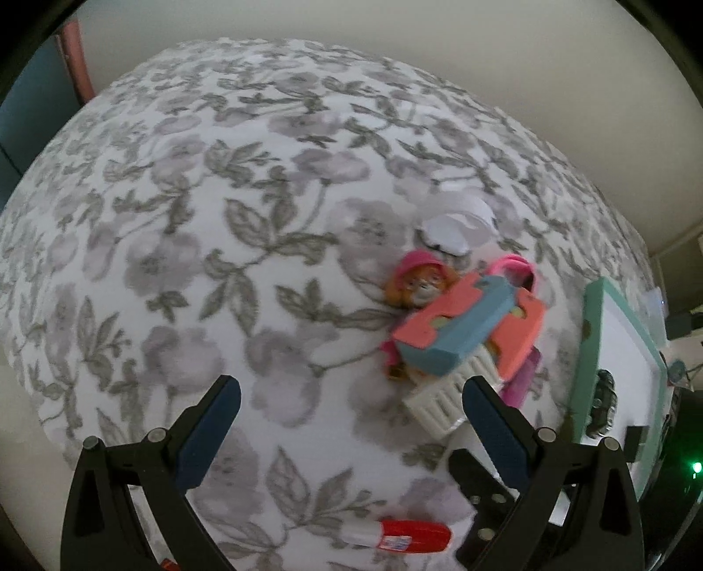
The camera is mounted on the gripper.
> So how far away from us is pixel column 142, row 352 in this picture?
Around 14.8 cm.
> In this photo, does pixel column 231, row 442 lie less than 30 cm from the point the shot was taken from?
Yes.
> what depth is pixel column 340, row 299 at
Around 18.3 cm.
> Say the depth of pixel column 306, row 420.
Around 15.5 cm.
